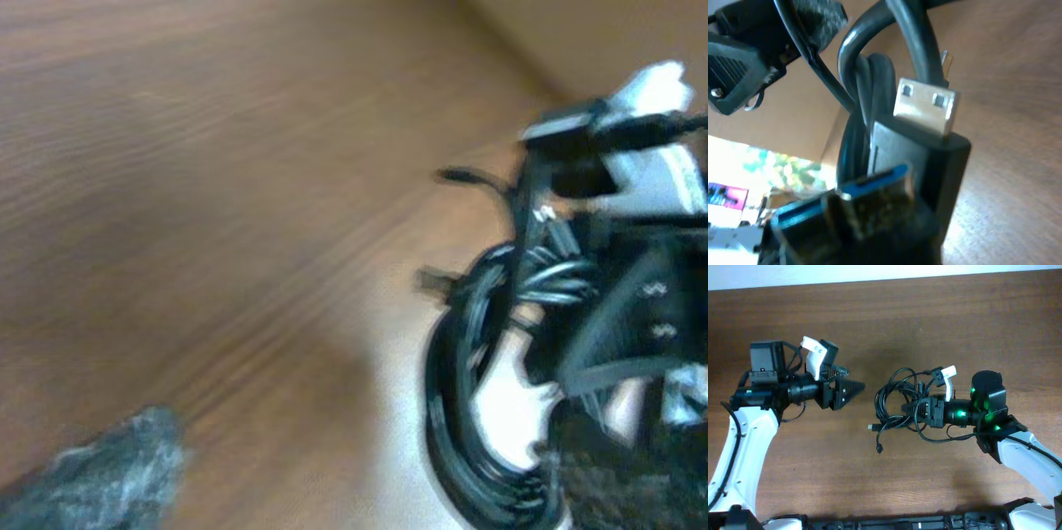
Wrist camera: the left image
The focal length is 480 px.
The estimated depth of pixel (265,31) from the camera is 20 inches.
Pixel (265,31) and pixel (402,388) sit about 15 inches from each other.
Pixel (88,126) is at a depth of 14 inches.
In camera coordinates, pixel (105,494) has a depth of 3 inches.
